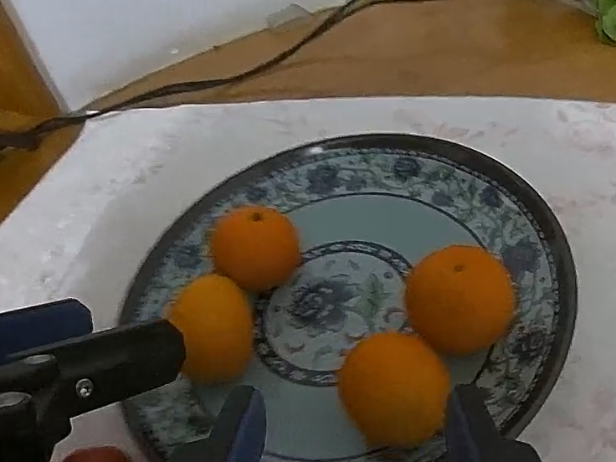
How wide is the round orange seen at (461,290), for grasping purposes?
approx. 3.4 cm
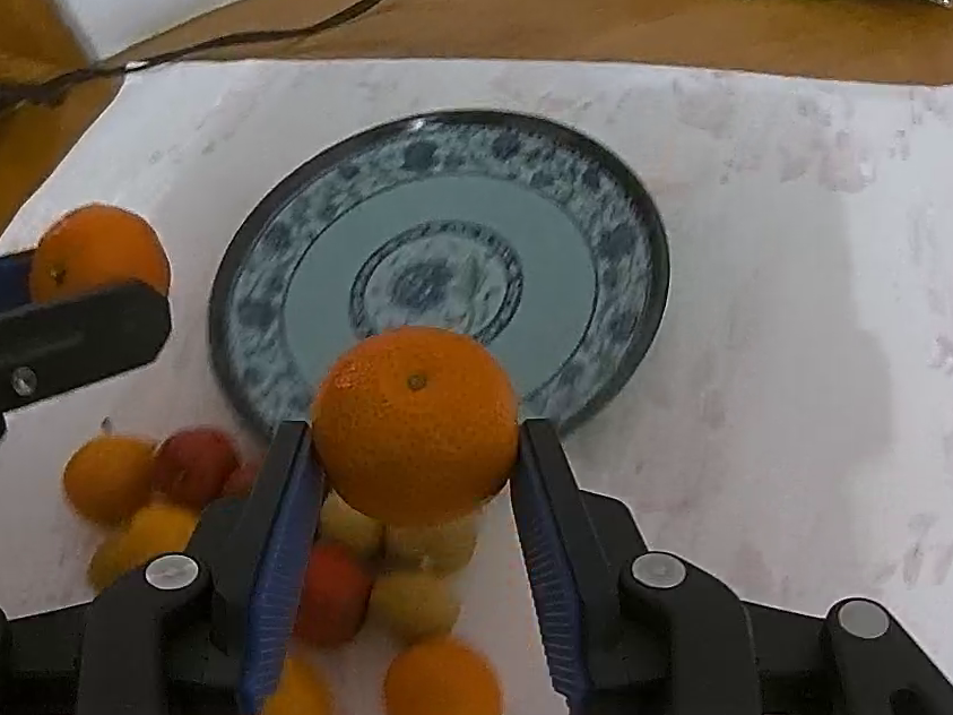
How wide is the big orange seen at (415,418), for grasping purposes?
approx. 3.4 cm
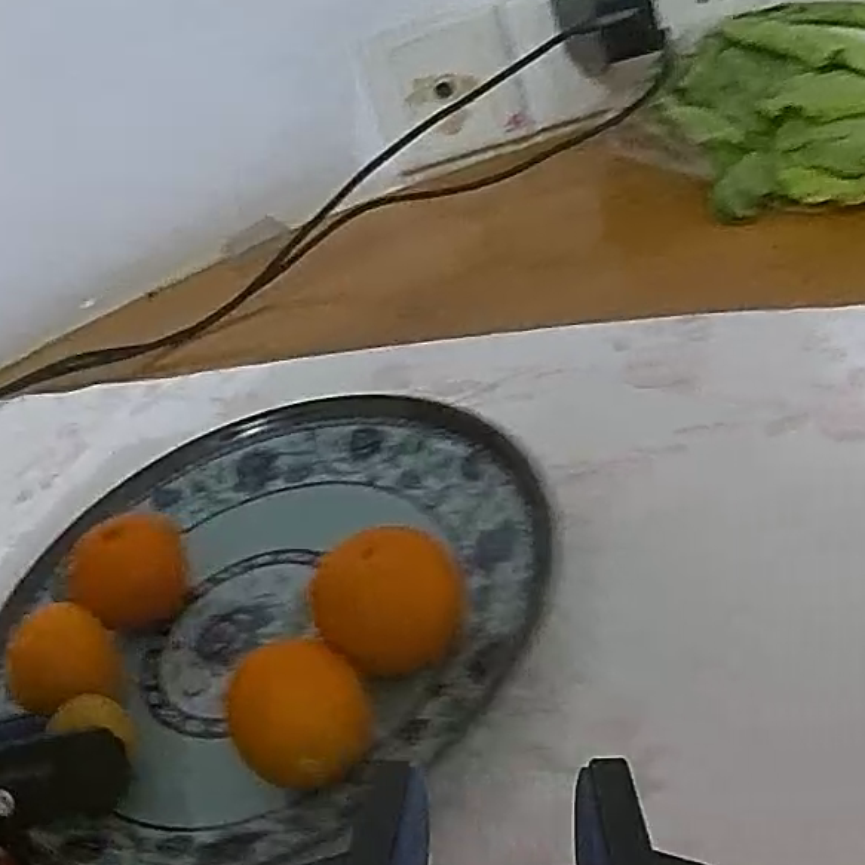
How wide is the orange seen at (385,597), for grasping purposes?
approx. 3.4 cm
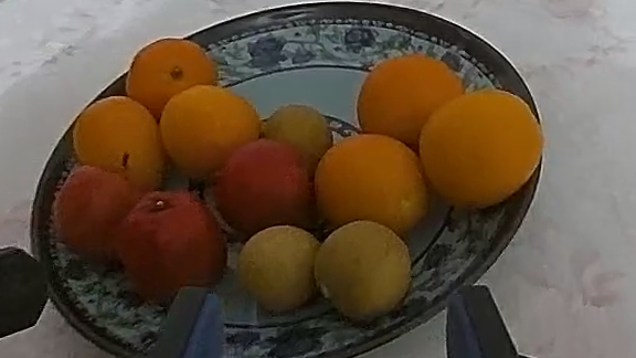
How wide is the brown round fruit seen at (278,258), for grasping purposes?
approx. 2.1 cm
